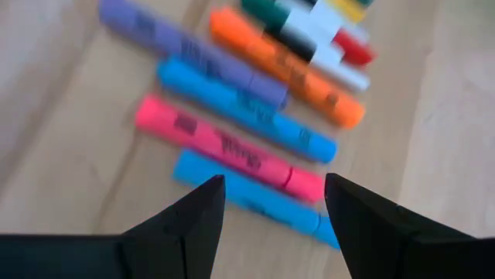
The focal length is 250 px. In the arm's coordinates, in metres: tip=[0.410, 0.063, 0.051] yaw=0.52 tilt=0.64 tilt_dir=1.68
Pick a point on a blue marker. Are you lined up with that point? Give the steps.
Blue marker: at (247, 194)
Spot straight below the gripper: (248, 186)
Gap right in the picture ≈ -0.001 m
Gap up in the picture ≈ -0.005 m
Picture right, in the arm's axes = (cos(yaw), sin(yaw)) = (cos(0.52), sin(0.52)) = (0.868, 0.497)
Picture up, in the arm's axes = (-sin(yaw), cos(yaw)) = (-0.497, 0.868)
Move = gap right × picture right + gap up × picture up = -0.001 × (0.868, 0.497) + (-0.005) × (-0.497, 0.868) = (0.002, -0.005) m
New position = tip + move = (0.410, 0.063) + (0.002, -0.005) = (0.412, 0.058) m
Length of the move = √(0.002² + (-0.005)²) = 0.005 m
Lined up (within 0.02 m)? 0.005 < 0.02, so yes
